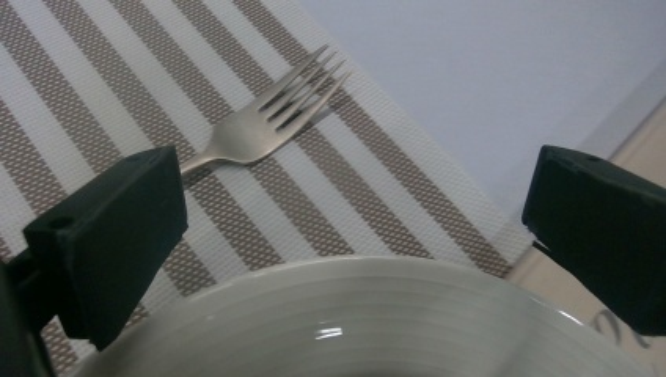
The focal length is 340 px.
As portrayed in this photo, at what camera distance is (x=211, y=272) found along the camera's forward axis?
11.8 centimetres

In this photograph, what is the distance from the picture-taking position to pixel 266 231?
12.6 centimetres

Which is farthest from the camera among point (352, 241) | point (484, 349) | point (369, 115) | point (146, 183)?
point (369, 115)

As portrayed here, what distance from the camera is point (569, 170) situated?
2.87 inches

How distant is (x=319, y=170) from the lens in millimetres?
137

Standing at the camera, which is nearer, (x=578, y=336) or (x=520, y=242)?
(x=578, y=336)

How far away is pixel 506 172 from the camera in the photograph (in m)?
0.15

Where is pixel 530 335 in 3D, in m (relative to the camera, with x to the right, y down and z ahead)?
(0.056, 0.042, 0.095)

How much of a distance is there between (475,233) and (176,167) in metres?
0.11

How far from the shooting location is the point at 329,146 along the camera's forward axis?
14.2 cm

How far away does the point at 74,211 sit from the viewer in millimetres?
56

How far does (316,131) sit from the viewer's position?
0.14m

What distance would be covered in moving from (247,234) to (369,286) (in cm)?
5.3

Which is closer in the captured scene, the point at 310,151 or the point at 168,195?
the point at 168,195

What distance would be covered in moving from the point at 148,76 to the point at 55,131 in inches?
1.57

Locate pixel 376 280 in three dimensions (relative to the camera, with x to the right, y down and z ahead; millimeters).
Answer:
(12, 25, 94)

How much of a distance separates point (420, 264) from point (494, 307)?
2.4 cm
